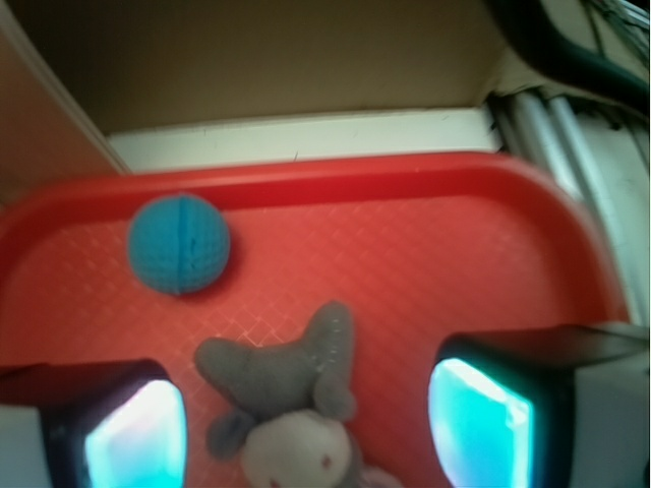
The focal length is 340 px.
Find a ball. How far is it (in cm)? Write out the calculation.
Location: (180, 244)
Edges: (128, 245), (230, 245)
Size in pixels = 230 - 128 = 102 px
True size: about 4.5 cm
Depth = focal length * true size / size in pixels = 340 * 4.5 / 102 = 15.0 cm
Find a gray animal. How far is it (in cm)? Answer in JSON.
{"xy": [290, 406], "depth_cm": 12.6}
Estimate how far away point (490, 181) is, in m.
0.177
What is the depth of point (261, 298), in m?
0.168
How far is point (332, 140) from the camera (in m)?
0.203
